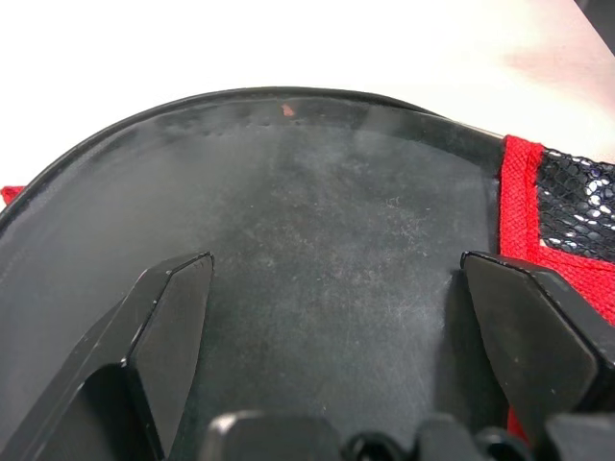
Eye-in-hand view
Of pixel x=376, y=440 and pixel x=189, y=414, the one with the larger depth is pixel x=189, y=414.
Of pixel x=540, y=217 and pixel x=81, y=400, the one with the larger depth is pixel x=540, y=217.
Taking depth into account, pixel x=580, y=255 and pixel x=376, y=440 are 3 inches apart.
The z-distance from the camera to pixel x=580, y=255 is 4 inches.
Pixel x=539, y=242 sits 4 inches from the camera.
Measured from the camera, pixel x=262, y=233 is 5 inches away.
